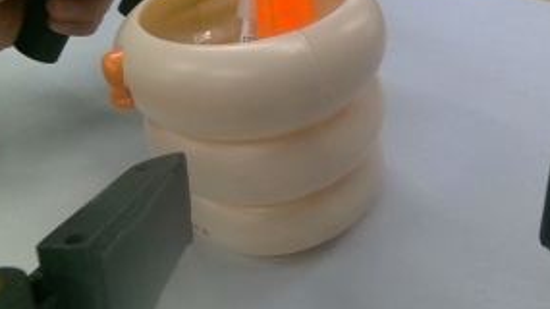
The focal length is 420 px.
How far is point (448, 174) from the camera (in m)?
0.214
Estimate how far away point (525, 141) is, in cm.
22.8
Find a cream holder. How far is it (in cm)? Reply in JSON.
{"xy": [267, 105], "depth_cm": 12.8}
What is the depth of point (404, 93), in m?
0.272
